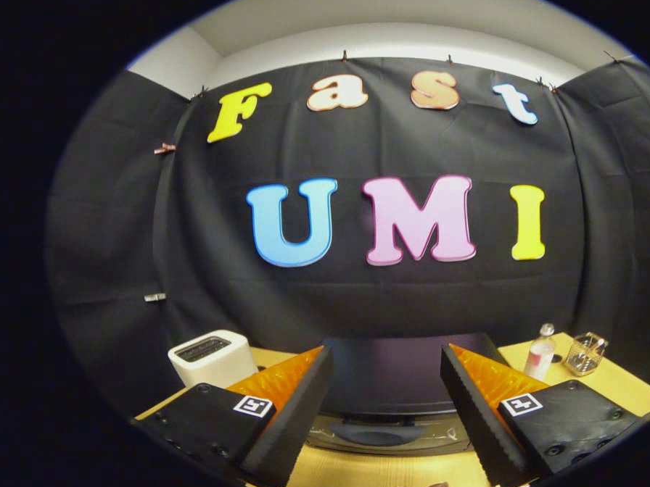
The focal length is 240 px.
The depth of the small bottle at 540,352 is 28cm.
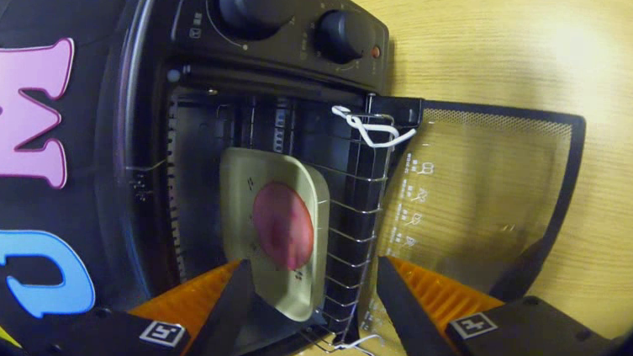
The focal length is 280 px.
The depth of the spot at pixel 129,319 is 7cm.
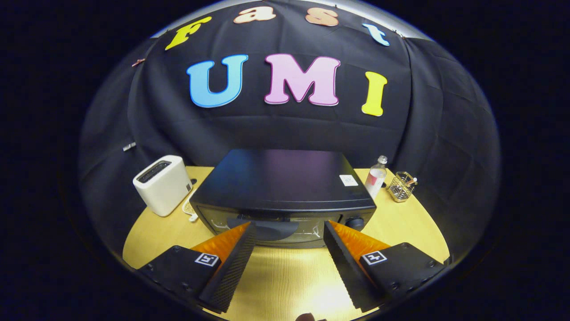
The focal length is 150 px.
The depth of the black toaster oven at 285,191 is 24cm.
